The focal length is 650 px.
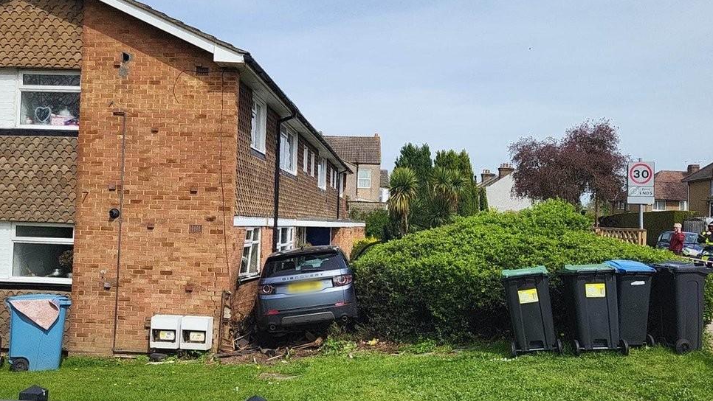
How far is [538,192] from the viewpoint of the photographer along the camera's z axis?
34.4 m

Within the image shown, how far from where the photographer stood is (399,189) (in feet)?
101

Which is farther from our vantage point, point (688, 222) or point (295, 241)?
point (688, 222)

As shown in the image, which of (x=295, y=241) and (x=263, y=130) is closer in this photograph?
(x=263, y=130)

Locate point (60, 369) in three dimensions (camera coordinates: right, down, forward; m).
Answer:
(-4.23, 2.42, 9.22)

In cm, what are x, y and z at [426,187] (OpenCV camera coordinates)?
(449, -83, 4156)

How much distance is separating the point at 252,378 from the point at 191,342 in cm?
206

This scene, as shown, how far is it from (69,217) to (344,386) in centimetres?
582

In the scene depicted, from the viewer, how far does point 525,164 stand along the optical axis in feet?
117

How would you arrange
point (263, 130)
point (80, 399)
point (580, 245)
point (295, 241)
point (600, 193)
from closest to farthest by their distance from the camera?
1. point (80, 399)
2. point (580, 245)
3. point (263, 130)
4. point (295, 241)
5. point (600, 193)

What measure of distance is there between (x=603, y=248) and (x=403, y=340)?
3213 mm

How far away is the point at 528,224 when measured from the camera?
10.0 metres

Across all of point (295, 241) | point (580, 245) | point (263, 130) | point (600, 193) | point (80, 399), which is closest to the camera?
point (80, 399)

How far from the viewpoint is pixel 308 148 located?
1916cm

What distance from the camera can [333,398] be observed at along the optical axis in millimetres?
6612

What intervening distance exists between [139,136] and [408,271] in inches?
189

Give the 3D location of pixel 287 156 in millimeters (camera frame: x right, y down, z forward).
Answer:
(-1651, -1051, 15463)

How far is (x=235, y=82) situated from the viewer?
10277 mm

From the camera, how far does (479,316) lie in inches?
369

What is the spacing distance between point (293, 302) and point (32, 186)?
4.66m

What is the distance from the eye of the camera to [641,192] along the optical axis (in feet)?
46.2

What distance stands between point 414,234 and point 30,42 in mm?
7039
